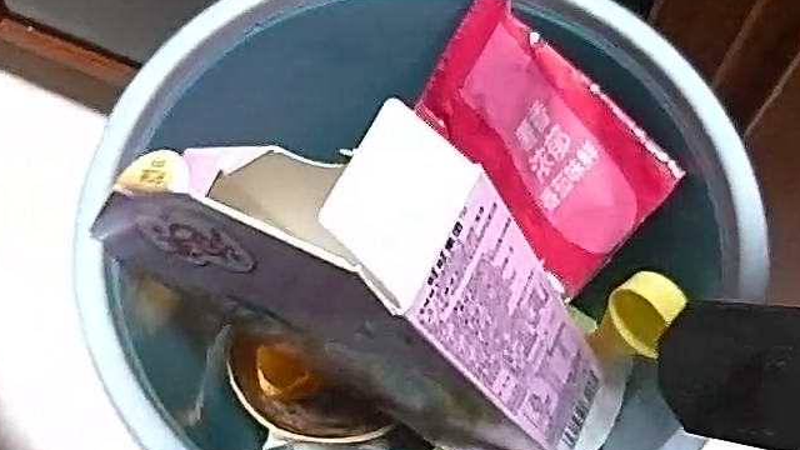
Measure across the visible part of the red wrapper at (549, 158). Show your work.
Actual size: about 11.0 cm
Endpoints: (444, 53), (627, 236)
Size in the image = sqrt((627 - 444)^2 + (236 - 53)^2) = 259 px
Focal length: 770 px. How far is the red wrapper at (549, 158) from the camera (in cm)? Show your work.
Distance from the camera = focal length * actual size / size in the image = 770 * 11.0 / 259 = 32.7 cm
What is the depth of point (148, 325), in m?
0.252
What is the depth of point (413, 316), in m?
0.196
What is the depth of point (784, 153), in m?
0.378
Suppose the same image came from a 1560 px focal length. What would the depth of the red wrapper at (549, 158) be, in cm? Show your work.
Distance from the camera = focal length * actual size / size in the image = 1560 * 11.0 / 259 = 66.3 cm
